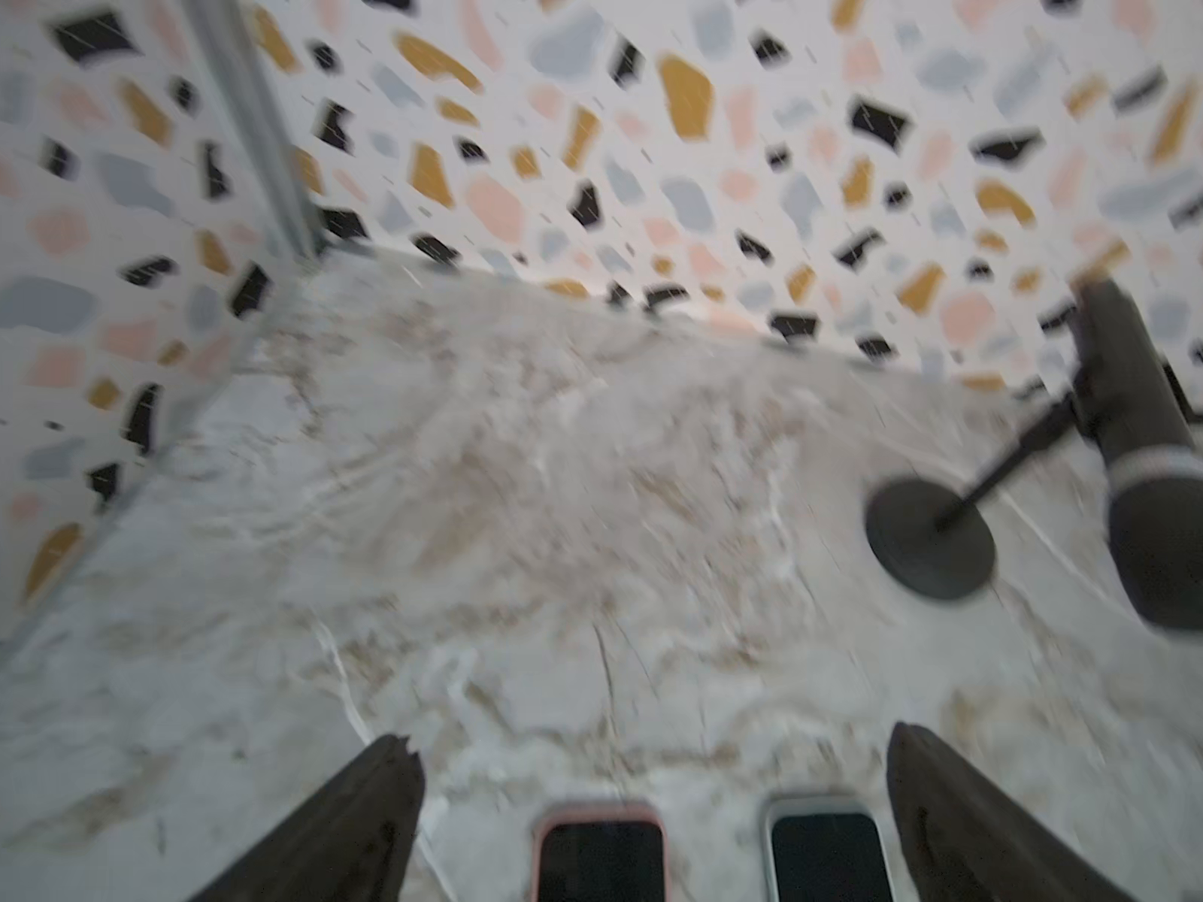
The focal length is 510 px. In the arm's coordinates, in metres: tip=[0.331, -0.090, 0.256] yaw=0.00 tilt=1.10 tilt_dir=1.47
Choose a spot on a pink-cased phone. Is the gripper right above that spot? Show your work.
Pink-cased phone: at (589, 812)
Where the gripper would land: (571, 822)
Gap right in the picture ~ 0.010 m
Gap up in the picture ~ 0.004 m
Picture right, in the arm's axes = (cos(yaw), sin(yaw)) = (cos(0.00), sin(0.00)) = (1.000, 0.000)
Picture up, in the arm's axes = (-sin(yaw), cos(yaw)) = (0.000, 1.000)
Move = gap right * picture right + gap up * picture up = 0.010 * (1.000, 0.000) + 0.004 * (0.000, 1.000) = (0.010, 0.004) m
Goal = tip + move = (0.331, -0.090) + (0.010, 0.004) = (0.341, -0.086) m
Length of the move = sqrt(0.010**2 + 0.004**2) = 0.011 m
Lined up (within 0.02 m)? 0.011 < 0.02, so yes
